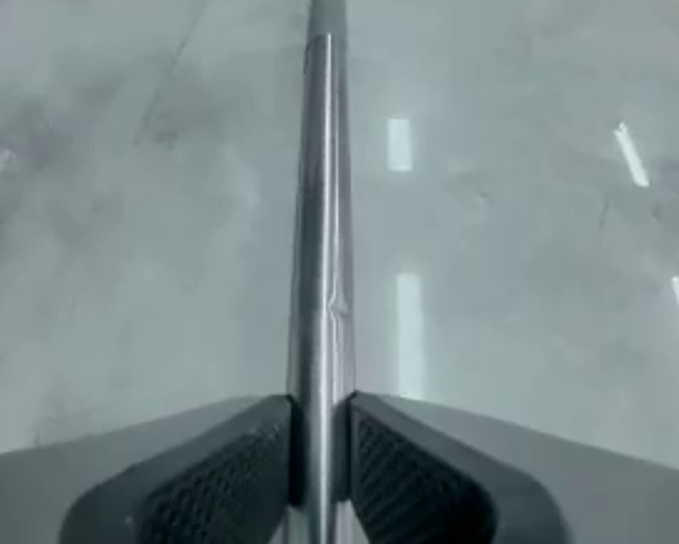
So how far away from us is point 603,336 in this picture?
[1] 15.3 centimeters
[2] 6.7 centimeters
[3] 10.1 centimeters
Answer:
[1] 15.3 centimeters
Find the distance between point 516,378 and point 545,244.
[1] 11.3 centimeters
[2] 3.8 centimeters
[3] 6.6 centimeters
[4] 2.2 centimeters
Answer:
[3] 6.6 centimeters
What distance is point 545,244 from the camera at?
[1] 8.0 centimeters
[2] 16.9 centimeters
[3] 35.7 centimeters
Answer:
[2] 16.9 centimeters
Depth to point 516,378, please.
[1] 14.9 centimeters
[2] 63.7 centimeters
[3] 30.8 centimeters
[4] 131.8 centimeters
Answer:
[1] 14.9 centimeters
